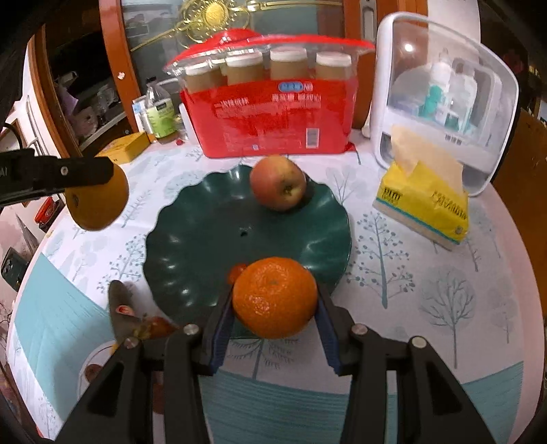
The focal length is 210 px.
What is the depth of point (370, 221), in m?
0.25
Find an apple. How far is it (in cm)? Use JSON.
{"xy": [279, 186], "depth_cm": 22.7}
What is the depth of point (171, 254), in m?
0.23
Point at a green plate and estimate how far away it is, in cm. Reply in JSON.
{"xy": [191, 239], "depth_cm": 25.4}
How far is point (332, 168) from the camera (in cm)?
33.2
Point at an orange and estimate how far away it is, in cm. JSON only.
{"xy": [275, 297], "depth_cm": 9.7}
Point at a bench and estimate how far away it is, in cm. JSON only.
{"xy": [427, 290], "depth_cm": 18.4}
